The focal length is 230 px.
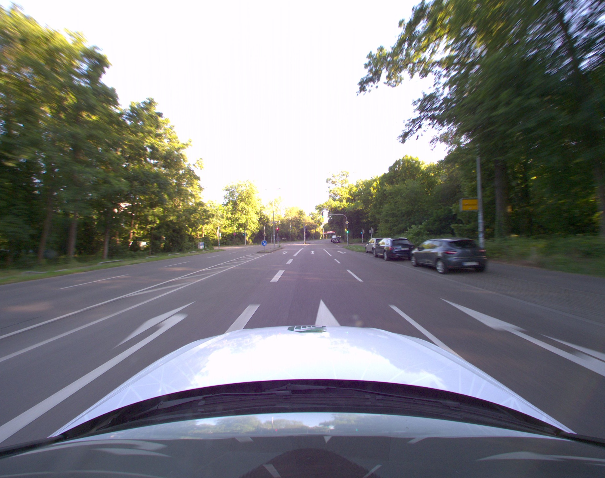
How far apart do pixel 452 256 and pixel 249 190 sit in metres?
48.0

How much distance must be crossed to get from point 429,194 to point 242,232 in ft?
123

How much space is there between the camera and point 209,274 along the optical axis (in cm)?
1044

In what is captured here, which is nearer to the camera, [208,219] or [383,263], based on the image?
[383,263]

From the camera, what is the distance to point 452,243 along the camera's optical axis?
31.0 feet

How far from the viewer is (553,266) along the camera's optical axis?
29.7 ft

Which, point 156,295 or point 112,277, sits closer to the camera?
point 156,295

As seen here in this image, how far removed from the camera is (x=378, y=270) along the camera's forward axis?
36.1 ft

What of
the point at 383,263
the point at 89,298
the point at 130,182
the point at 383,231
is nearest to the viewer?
the point at 89,298

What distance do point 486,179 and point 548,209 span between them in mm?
3662

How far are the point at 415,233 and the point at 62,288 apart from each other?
74.5 feet

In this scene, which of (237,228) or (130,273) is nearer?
(130,273)

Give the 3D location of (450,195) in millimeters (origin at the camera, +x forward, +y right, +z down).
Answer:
(31047, 19697, -5796)

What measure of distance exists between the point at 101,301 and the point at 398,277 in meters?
9.21

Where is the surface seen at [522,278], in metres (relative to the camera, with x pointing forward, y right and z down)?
(7.75, 7.28, 1.29)

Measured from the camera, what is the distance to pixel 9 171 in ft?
46.4

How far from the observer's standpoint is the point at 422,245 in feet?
37.6

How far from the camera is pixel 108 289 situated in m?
7.39

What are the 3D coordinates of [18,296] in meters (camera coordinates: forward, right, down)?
(6.82, -8.24, 1.64)

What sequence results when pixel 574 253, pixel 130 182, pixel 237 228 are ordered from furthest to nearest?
1. pixel 237 228
2. pixel 130 182
3. pixel 574 253

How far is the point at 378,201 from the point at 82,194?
39185 mm

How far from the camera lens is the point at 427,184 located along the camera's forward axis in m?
36.2

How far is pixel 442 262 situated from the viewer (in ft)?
31.2
